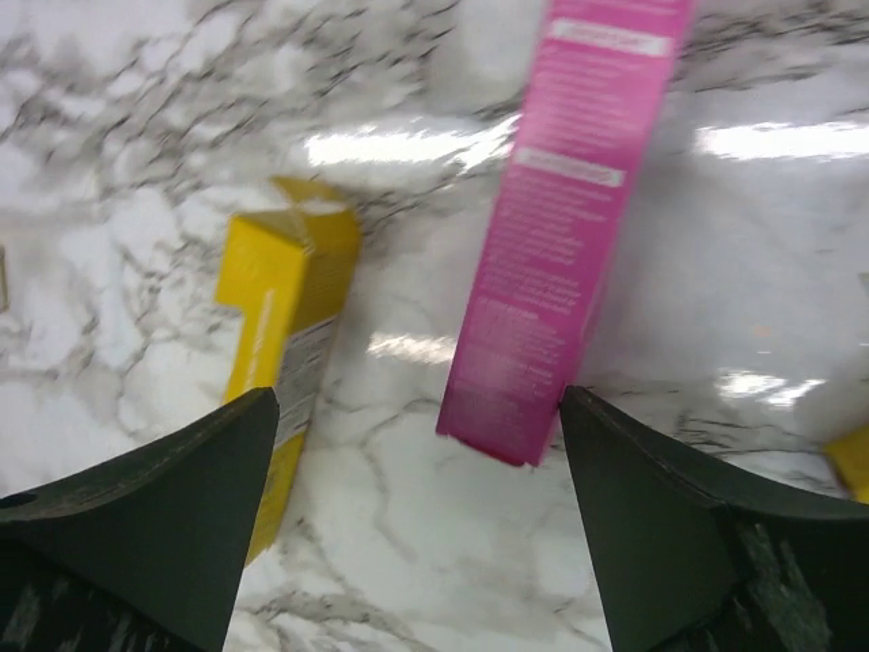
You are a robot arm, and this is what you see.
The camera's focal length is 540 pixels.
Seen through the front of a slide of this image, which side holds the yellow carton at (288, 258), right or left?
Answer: left
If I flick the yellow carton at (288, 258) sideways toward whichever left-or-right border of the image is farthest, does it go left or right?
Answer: right
